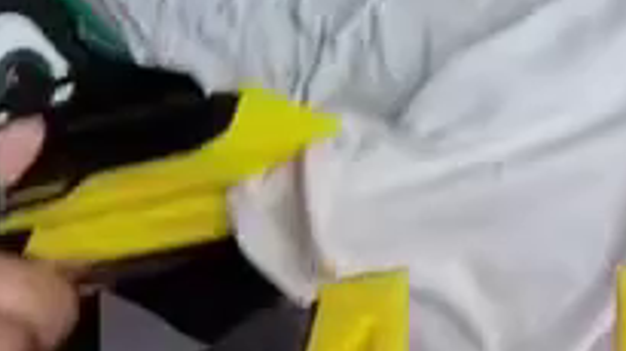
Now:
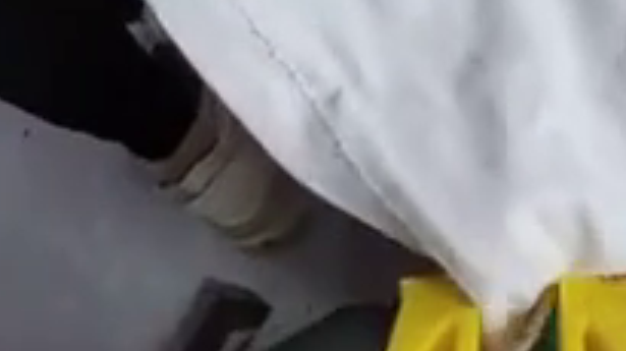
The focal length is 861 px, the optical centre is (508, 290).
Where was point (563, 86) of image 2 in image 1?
out of view
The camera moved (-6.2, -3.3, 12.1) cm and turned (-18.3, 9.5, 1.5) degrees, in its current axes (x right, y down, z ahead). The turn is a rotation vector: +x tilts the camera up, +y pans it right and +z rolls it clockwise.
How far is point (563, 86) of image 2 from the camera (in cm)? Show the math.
Same point in image 1: out of view, so can't triangulate
Depth: about 14.0 cm
